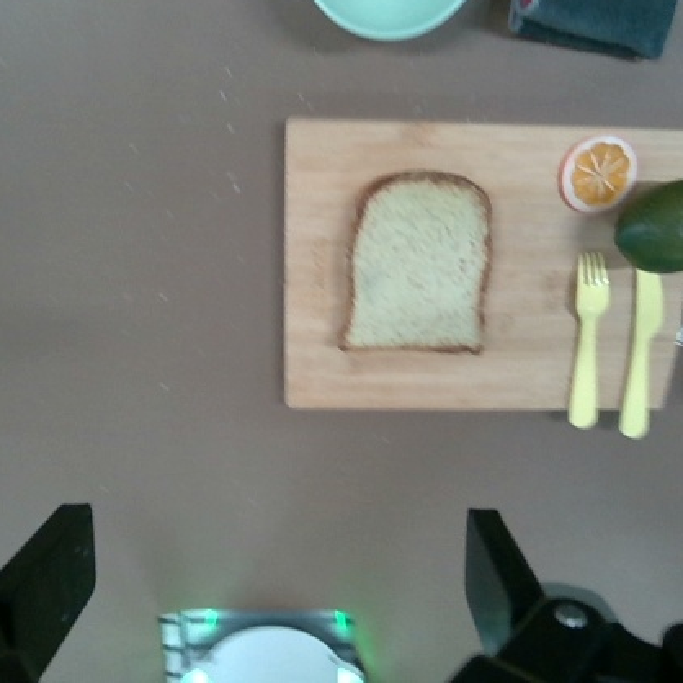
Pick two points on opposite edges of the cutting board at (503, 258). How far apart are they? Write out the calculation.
True size ≈ 23.7 cm
Opposite edges: (499, 408), (507, 125)
Size in pixels = √((507 - 499)² + (408 - 125)²) = 283 px
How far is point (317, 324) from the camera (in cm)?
51.4
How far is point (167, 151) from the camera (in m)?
0.47
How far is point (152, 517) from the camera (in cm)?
59.6
